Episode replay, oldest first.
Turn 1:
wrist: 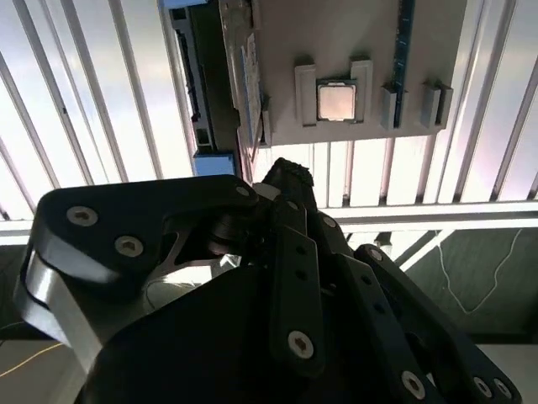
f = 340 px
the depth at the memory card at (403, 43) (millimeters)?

259 millimeters

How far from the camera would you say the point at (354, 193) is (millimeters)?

363 millimeters

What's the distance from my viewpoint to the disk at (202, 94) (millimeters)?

157 millimeters

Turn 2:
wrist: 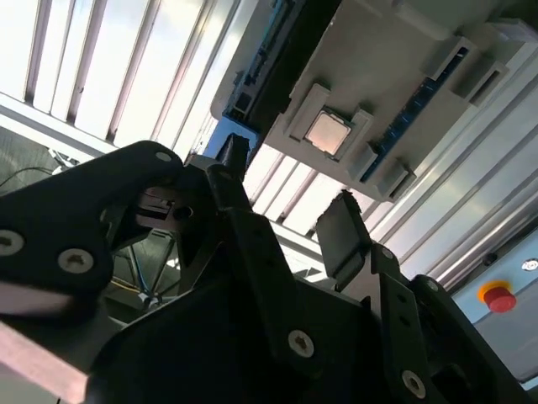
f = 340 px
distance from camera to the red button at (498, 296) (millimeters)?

367 millimeters

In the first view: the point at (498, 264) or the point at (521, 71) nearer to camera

The point at (521, 71)

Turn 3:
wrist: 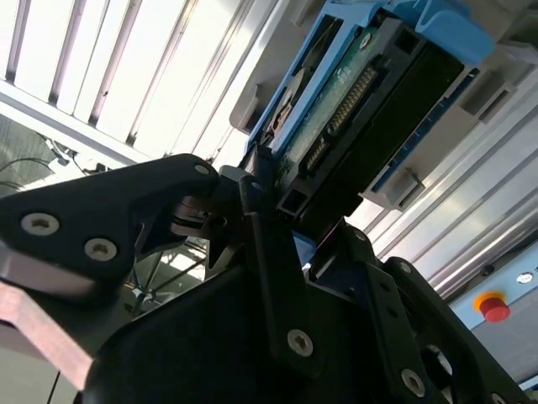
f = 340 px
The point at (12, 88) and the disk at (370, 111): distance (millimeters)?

360 millimeters

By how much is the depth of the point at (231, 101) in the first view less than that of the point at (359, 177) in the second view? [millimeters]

158 millimeters

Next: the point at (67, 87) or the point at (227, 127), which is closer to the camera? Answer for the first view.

The point at (227, 127)

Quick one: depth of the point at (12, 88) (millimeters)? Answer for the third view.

318 millimeters

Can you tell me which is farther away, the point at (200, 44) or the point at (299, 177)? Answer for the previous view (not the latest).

The point at (299, 177)

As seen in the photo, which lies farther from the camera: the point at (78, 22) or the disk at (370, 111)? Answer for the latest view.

The point at (78, 22)

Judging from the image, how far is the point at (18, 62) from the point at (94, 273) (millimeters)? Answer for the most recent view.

346 millimeters

